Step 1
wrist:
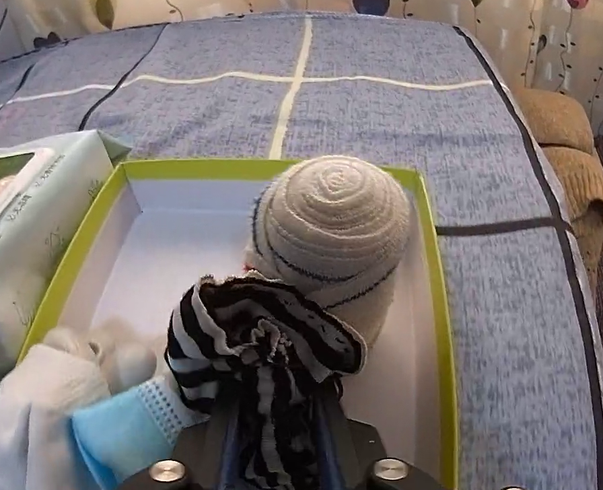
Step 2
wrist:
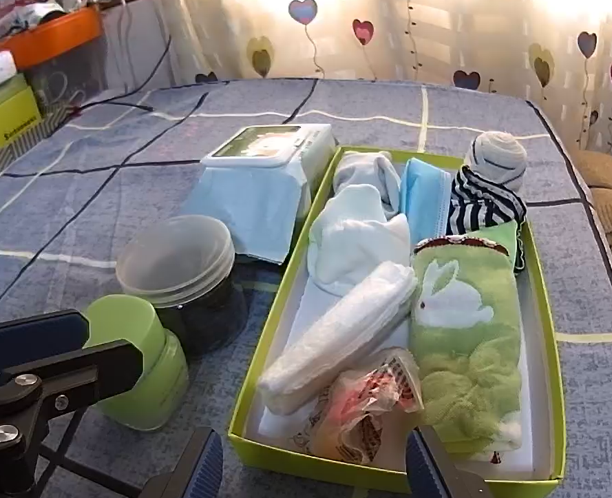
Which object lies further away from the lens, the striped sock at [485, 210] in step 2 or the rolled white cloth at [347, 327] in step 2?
the striped sock
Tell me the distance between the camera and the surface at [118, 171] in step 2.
18.0 inches
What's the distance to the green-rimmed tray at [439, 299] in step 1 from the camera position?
5.6 inches
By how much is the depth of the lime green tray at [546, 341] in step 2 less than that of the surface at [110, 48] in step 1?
8.1 inches
